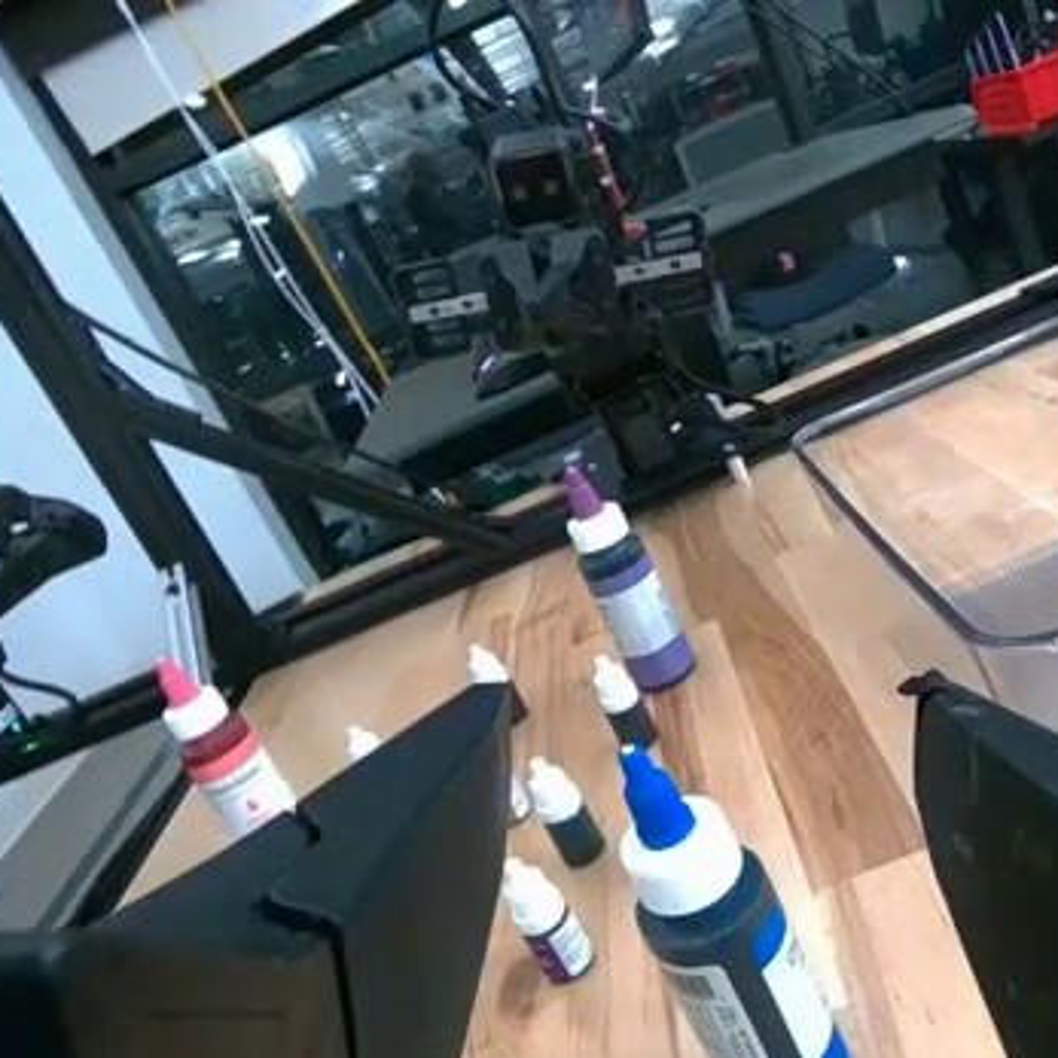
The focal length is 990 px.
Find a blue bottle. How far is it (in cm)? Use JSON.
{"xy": [718, 931], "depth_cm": 23.4}
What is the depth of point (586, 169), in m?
0.556
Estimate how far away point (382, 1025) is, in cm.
6.6
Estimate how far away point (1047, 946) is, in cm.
7.8
